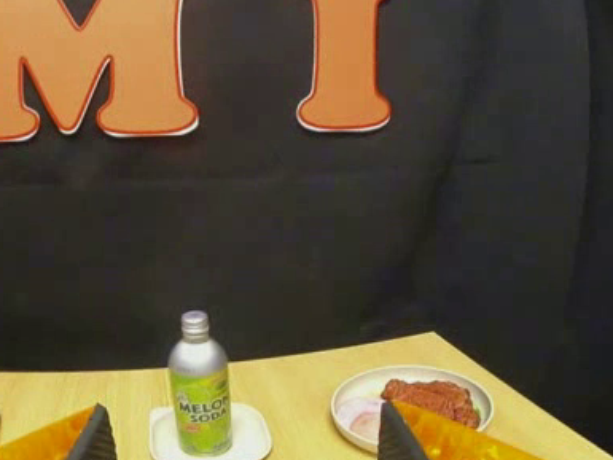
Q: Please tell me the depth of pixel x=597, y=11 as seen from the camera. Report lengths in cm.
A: 77.3 centimeters
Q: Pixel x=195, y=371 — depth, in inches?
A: 18.8 inches
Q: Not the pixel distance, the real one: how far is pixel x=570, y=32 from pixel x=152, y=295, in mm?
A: 899 millimeters
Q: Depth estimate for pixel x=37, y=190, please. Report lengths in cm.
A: 73.2 centimeters
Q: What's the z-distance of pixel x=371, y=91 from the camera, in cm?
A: 80.6 centimeters
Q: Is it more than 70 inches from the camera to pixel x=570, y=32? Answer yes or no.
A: no
